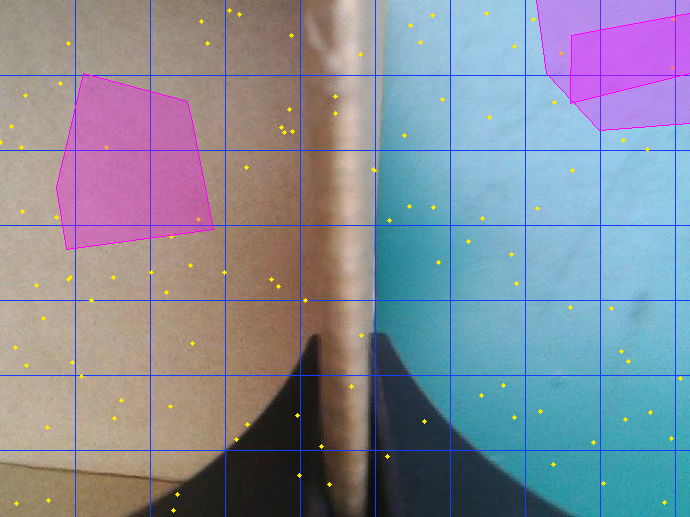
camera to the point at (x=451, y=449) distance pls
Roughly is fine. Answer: The point at (x=451, y=449) appears at a camera distance of 8 cm.
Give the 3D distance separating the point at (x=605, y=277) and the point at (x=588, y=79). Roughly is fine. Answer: The straight-line distance between the point at (x=605, y=277) and the point at (x=588, y=79) is 7 cm.
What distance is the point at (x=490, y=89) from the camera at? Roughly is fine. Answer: The distance between the lens and the point at (x=490, y=89) is 18 cm.
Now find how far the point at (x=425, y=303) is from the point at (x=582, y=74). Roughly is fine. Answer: The point at (x=425, y=303) lies at a distance from the point at (x=582, y=74) of about 9 cm.
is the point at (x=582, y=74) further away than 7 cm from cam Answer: Yes
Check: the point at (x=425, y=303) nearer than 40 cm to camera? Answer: Yes
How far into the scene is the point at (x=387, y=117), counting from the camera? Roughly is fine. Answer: The z-distance from the camera to the point at (x=387, y=117) is 18 cm.
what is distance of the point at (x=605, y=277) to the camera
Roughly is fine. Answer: Looking through the camera, the point at (x=605, y=277) is about 19 cm away.
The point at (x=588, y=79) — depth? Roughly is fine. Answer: In this image, the depth of the point at (x=588, y=79) is roughly 18 cm.
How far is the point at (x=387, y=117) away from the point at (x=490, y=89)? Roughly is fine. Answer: In the real scene, the point at (x=387, y=117) and the point at (x=490, y=89) are separated by 3 cm, point to point.
